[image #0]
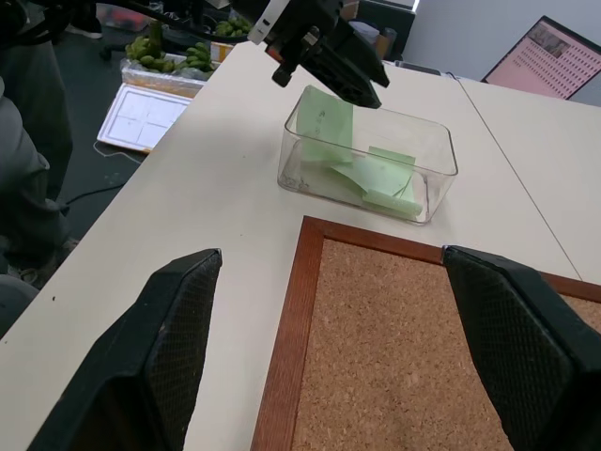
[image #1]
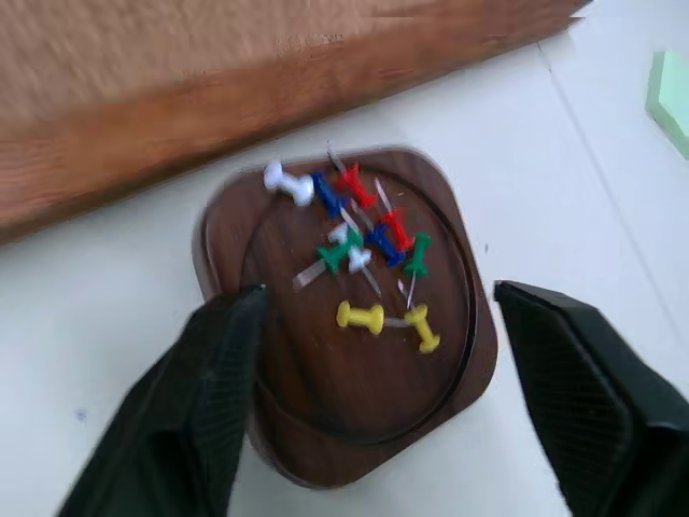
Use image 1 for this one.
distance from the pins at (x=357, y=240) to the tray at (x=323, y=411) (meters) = 0.05
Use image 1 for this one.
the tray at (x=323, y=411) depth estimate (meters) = 0.12
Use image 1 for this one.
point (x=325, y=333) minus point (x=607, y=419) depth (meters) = 0.06
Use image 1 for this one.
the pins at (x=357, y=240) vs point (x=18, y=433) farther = pins at (x=357, y=240)
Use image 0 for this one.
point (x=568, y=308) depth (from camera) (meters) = 0.07
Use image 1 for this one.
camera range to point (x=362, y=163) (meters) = 0.13
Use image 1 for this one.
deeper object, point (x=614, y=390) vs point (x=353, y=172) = point (x=353, y=172)
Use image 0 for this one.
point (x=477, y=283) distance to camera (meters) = 0.08
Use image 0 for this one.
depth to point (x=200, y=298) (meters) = 0.08
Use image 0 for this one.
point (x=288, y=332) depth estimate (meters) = 0.21
